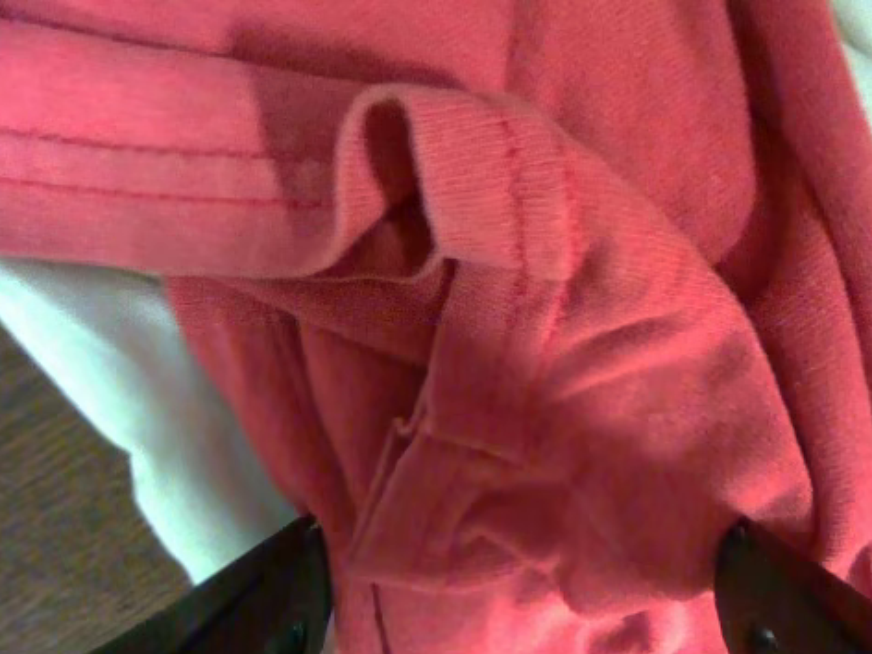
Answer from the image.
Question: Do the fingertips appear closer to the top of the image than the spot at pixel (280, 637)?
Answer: Yes.

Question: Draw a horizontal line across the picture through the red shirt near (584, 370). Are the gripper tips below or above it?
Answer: The gripper tips appear below the red shirt near (584, 370) in the picture.

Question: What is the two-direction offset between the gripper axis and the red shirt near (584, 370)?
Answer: Shift 0.009 metres right and 0.029 metres up.

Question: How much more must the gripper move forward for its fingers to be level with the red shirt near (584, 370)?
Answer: Around 0.006 metres forward.

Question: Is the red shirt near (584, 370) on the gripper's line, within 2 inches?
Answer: yes

